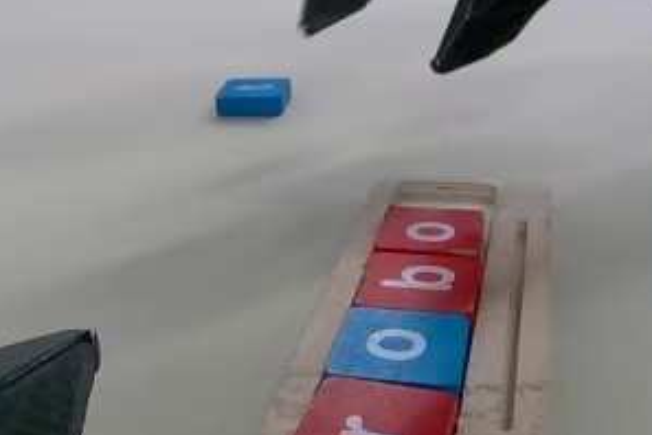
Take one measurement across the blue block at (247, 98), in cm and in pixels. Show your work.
Actual size ≈ 3.5 cm
Edges: (216, 98), (290, 98)
Size in the image = 290 - 216 = 74 px
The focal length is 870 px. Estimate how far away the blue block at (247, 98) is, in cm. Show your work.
Depth = focal length * actual size / size in the image = 870 * 3.5 / 74 = 41.1 cm
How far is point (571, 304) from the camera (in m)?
0.251
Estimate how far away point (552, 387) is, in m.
0.217
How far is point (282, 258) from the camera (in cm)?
28.0
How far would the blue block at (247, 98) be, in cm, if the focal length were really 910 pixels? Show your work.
Depth = focal length * actual size / size in the image = 910 * 3.5 / 74 = 43.0 cm
